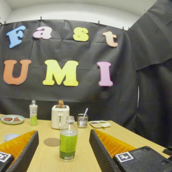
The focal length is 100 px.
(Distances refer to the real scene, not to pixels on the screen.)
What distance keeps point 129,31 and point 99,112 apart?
1.334 metres

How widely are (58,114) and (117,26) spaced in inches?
62.80

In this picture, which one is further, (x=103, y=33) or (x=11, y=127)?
(x=103, y=33)

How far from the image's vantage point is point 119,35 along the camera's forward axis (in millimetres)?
1235

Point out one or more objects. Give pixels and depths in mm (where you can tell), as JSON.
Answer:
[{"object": "straw", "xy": [86, 112], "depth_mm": 806}, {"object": "cream toaster", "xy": [60, 116], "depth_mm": 653}, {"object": "small tray", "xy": [100, 124], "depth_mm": 769}, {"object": "clear bottle", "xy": [68, 140]}, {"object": "pale blue cup", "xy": [10, 137]}, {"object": "round brown coaster", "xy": [51, 142], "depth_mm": 433}]

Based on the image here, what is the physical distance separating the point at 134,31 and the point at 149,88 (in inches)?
34.41

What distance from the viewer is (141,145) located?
385mm

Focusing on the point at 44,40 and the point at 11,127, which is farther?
the point at 44,40

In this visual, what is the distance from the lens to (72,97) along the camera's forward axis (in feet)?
3.208

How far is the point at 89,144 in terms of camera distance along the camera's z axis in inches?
17.53

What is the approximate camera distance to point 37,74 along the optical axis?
0.931 meters

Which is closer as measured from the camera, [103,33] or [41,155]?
[41,155]

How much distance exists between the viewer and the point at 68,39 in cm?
107.6

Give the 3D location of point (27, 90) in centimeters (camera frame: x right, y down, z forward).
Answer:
(-55.0, 4.6, 87.7)

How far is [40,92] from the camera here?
909 millimetres

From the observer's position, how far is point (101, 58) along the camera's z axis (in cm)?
112.7

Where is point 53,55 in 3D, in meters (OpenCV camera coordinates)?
(-0.325, -0.378, 1.010)

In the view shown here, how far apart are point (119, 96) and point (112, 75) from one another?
26.3cm
